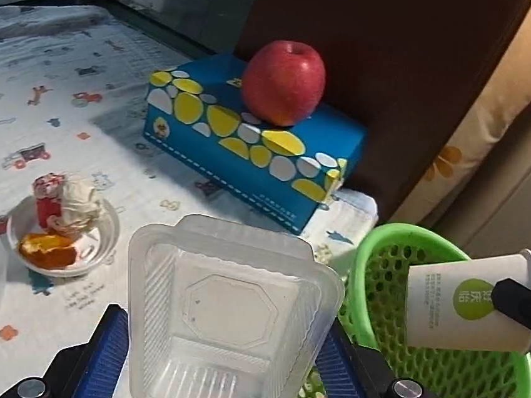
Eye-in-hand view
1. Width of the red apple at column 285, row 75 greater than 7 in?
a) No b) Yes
a
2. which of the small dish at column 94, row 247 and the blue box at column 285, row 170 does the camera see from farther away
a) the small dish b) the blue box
b
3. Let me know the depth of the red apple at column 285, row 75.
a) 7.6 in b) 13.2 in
b
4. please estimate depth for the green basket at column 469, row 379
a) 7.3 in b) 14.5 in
b
